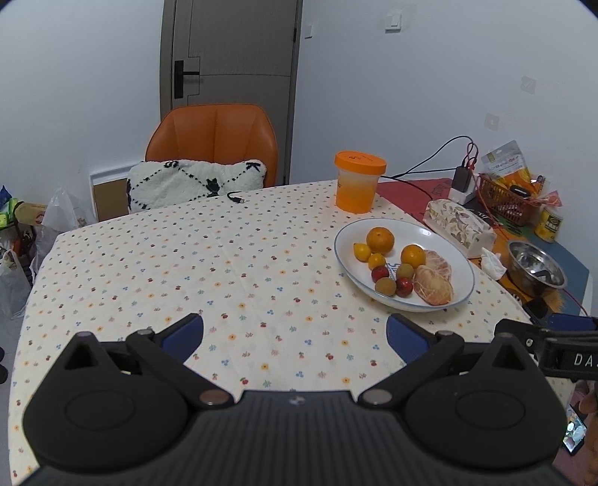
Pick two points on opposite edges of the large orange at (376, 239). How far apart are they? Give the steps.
Physical size ≈ 4.2 cm
Edges: (366, 238), (394, 242)
Apparent size = sqrt((394 - 366)^2 + (242 - 238)^2) = 28 px
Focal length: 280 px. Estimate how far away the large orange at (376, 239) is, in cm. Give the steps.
Depth = focal length * physical size / apparent size = 280 * 4.2 / 28 = 42.0 cm
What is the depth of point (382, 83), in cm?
104.5
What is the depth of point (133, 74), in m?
1.12
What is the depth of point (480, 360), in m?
0.07
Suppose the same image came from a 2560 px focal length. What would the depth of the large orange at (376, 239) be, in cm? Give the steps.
Depth = focal length * physical size / apparent size = 2560 * 4.2 / 28 = 384.0 cm
